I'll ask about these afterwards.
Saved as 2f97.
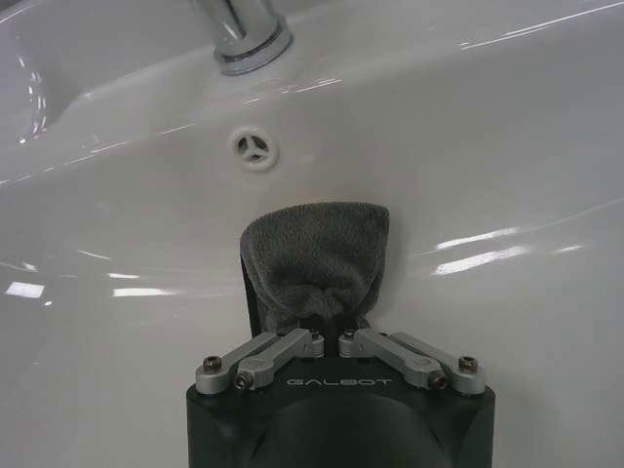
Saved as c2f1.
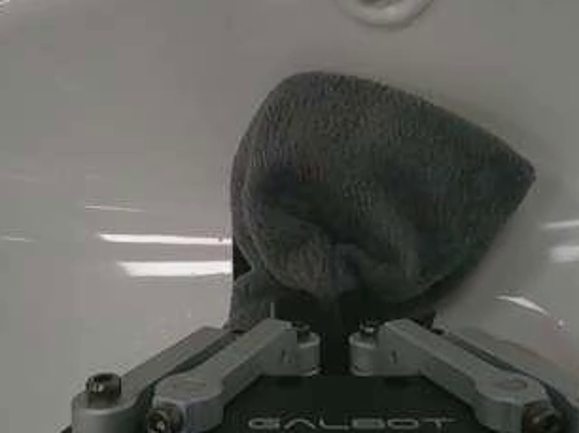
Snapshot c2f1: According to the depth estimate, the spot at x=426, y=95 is 21.5 cm from the camera.
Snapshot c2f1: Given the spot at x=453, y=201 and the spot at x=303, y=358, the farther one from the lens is the spot at x=453, y=201.
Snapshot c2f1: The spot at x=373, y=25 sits 20.8 cm from the camera.
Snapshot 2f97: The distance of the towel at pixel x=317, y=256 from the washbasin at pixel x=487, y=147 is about 9.8 cm.
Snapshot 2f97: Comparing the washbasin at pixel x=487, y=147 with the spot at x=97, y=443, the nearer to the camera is the washbasin at pixel x=487, y=147.
